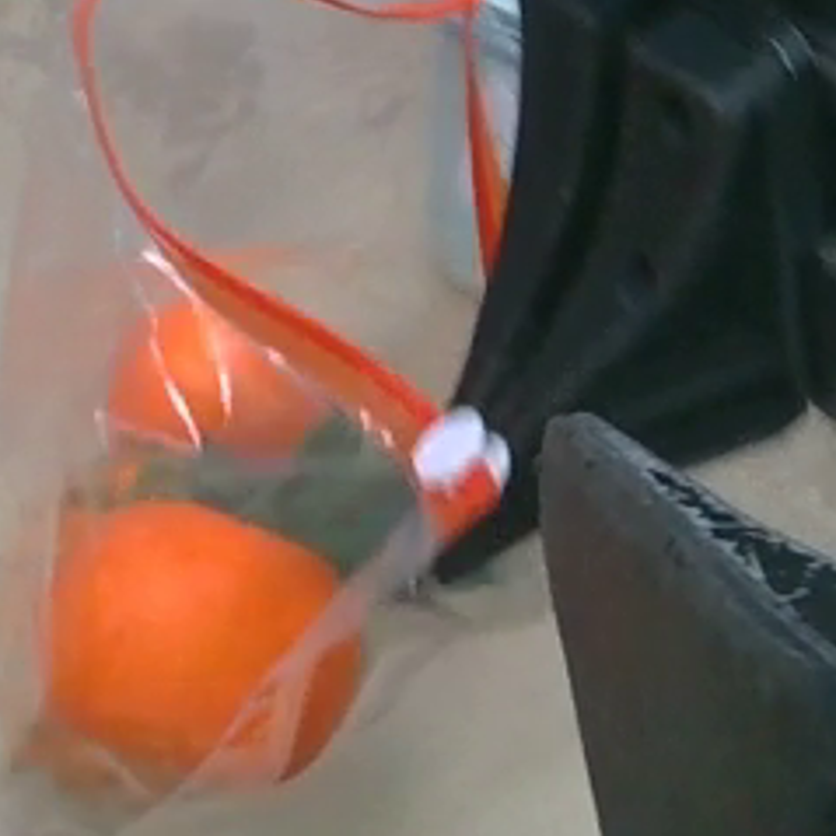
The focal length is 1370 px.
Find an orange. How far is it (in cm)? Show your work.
Location: (183, 606)
Opposite edges: (187, 778), (221, 510)
Span in pixels = √((221 − 187)² + (778 − 510)²) = 270 px
Real span ≈ 5.9 cm
Distance = focal length × real span ÷ span in pixels = 1370 × 5.9 ÷ 270 = 29.9 cm
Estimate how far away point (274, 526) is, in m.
0.29
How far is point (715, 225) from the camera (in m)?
0.21
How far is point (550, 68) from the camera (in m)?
0.23
